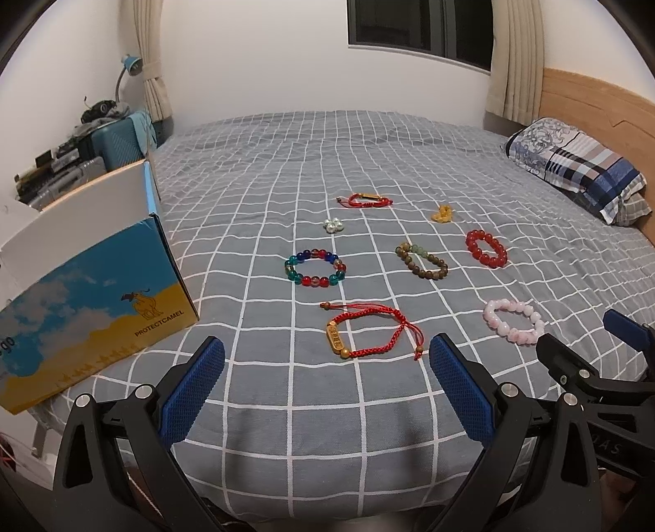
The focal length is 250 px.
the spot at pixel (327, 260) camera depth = 29.7 centimetres
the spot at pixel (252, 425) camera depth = 14.5 centimetres
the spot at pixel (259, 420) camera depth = 14.8 centimetres
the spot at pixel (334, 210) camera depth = 38.1 centimetres
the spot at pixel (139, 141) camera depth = 84.9 centimetres
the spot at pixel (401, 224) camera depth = 35.4 centimetres
